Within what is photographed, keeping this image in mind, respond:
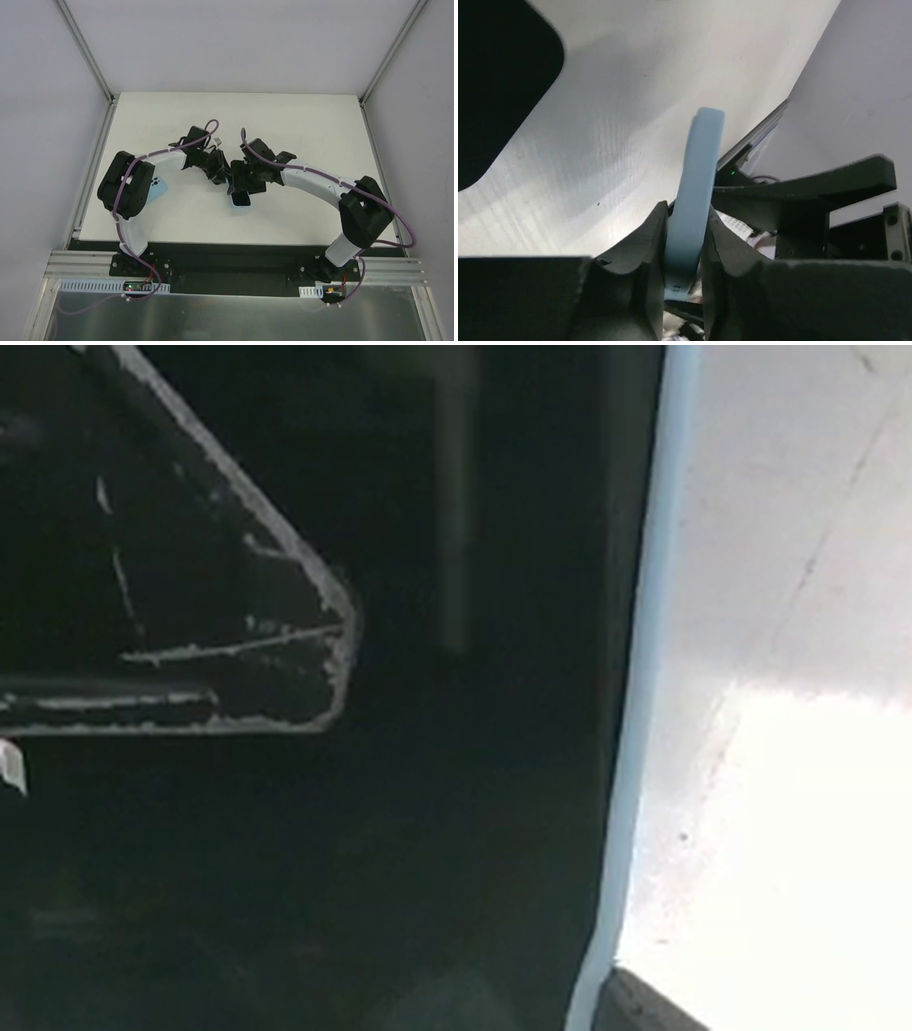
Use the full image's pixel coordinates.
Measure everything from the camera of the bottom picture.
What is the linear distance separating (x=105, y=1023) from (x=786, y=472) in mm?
113

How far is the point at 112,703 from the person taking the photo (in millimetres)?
104

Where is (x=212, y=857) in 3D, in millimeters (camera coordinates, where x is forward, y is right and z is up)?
(125, -25, -17)

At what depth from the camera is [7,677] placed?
3.91 inches

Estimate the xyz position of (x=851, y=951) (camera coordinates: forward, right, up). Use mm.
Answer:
(200, 60, -41)

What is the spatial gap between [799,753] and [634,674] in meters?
0.075

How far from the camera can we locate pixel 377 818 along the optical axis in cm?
12.5

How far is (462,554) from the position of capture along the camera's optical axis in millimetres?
117

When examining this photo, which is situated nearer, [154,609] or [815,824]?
[154,609]

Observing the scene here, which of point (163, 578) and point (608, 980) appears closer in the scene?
point (163, 578)

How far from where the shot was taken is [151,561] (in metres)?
0.105

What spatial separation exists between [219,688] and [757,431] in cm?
9.5

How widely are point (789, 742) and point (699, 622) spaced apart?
2.2cm

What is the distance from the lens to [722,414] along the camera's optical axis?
0.178m

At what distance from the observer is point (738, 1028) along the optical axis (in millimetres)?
211

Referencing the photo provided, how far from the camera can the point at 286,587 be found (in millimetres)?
112

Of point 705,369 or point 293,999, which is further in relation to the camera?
point 705,369
